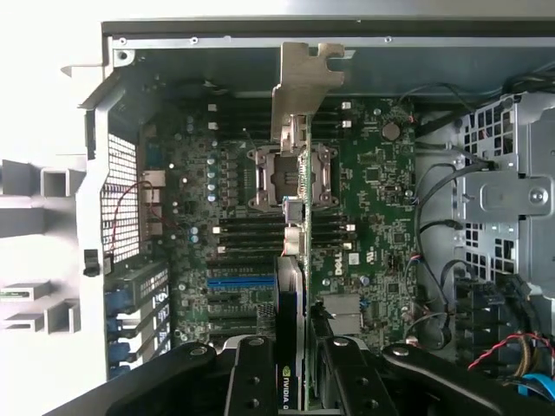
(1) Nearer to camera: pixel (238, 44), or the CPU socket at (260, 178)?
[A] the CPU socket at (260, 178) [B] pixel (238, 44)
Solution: B
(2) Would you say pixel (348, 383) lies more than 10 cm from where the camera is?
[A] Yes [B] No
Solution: B
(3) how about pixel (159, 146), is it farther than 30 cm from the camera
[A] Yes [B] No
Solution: A
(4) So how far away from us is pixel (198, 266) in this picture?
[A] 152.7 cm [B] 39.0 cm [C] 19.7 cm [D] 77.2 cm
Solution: B
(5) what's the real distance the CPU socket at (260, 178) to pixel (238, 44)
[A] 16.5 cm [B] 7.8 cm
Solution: A
